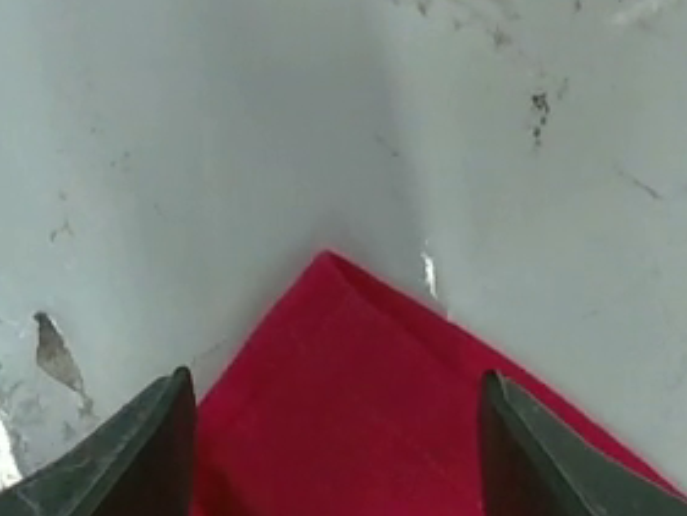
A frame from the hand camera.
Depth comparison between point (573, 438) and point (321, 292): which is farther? Point (321, 292).
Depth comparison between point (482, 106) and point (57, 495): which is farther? Point (482, 106).
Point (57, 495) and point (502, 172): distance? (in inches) 3.9 in.
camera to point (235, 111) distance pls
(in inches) 6.3 in.
